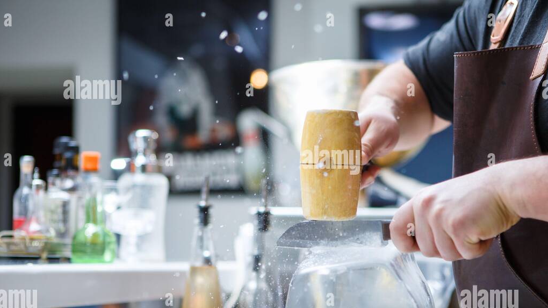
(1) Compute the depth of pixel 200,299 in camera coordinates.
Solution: 1.24 m
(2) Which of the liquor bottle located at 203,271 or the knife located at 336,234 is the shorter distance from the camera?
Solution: the knife
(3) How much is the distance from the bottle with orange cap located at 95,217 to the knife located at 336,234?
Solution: 0.65 m
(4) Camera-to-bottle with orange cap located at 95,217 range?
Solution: 1.48 m
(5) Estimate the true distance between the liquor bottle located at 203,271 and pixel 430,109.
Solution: 0.42 m
